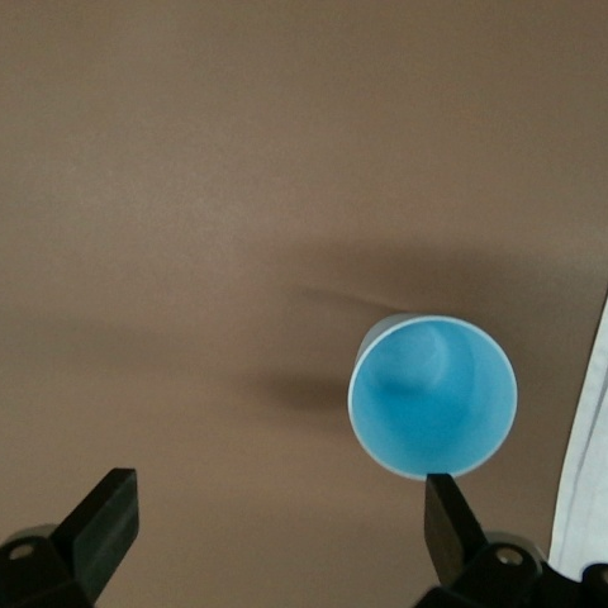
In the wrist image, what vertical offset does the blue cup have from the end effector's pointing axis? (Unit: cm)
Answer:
up 0.2
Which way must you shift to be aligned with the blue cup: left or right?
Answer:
right
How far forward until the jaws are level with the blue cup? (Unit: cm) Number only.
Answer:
14.1
